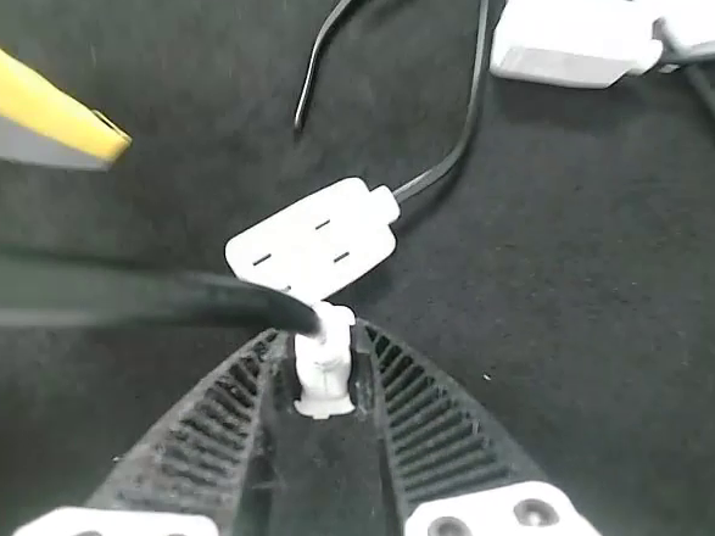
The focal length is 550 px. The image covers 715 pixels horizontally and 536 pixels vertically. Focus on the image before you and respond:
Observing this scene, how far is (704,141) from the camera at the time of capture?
0.704 feet

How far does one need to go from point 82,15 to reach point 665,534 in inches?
10.98

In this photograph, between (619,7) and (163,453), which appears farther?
(619,7)

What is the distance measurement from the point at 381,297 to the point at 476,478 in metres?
0.11

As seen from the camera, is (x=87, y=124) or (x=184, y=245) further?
(x=184, y=245)

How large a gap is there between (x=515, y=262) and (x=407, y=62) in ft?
0.29

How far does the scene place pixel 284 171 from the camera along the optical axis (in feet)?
0.67

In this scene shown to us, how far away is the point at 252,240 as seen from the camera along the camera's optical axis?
0.575ft

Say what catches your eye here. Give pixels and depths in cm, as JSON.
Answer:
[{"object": "small white two-prong plug", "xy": [320, 368], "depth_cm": 12.1}, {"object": "white outlet block", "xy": [313, 243], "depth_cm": 17.6}]

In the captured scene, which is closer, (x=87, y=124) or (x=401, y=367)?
(x=401, y=367)

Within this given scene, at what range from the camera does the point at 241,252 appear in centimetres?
17.4

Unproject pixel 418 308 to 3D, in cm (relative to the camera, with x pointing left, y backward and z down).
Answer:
(-2.1, -19.3, 1.4)

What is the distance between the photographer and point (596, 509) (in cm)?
18.1

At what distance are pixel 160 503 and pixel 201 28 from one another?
187 millimetres

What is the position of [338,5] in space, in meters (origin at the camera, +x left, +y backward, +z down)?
(0.008, -0.219, -0.104)

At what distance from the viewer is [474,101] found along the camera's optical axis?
0.21 meters

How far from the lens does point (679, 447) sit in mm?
187

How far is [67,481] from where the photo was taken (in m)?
0.17
